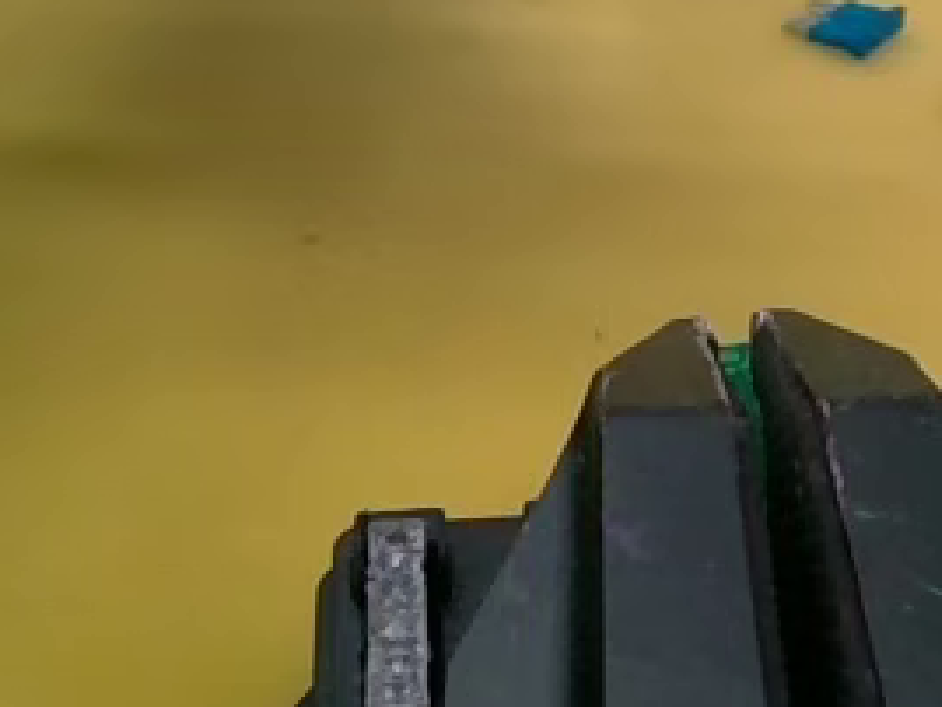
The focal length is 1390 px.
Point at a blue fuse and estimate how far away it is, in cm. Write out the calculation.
Location: (842, 22)
Opposite edges: (793, 20), (890, 35)
Apparent size = √((890 - 793)² + (35 - 20)²) = 98 px
True size ≈ 1.9 cm
Distance from the camera = focal length × true size / apparent size = 1390 × 1.9 / 98 = 26.9 cm
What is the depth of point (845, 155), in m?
0.229
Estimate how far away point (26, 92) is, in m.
0.229
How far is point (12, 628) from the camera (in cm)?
14.3
